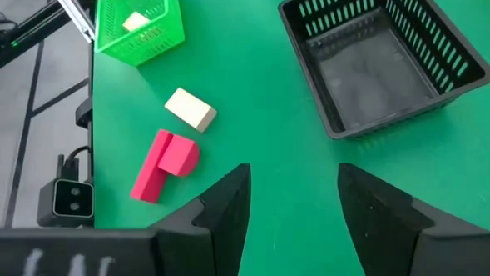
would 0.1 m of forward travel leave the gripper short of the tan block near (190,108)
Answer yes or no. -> yes
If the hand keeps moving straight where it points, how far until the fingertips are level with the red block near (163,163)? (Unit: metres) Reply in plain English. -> The forward distance from the fingertips along the gripper's axis to the red block near (163,163) is 0.152 m.
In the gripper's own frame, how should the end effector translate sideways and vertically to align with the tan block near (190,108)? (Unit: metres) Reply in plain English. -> The in-plane displacement from the gripper axis to the tan block near (190,108) amounts to 0.097 m to the left and 0.031 m down.
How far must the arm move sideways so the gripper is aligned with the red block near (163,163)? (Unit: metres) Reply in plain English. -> The lateral move that lines the hand up with the red block near (163,163) is 0.119 m to the left.
